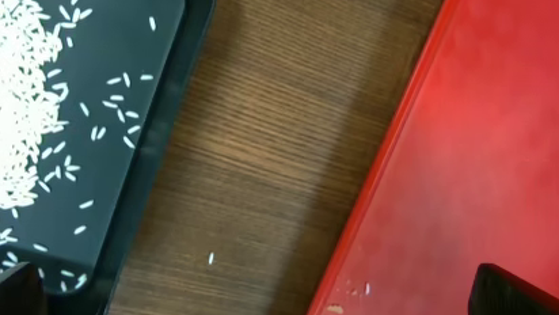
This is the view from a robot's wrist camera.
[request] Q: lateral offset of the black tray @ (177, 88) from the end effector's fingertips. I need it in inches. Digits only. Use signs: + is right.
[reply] -1.5
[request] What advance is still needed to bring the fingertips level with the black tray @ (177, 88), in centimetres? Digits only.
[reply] 11.9
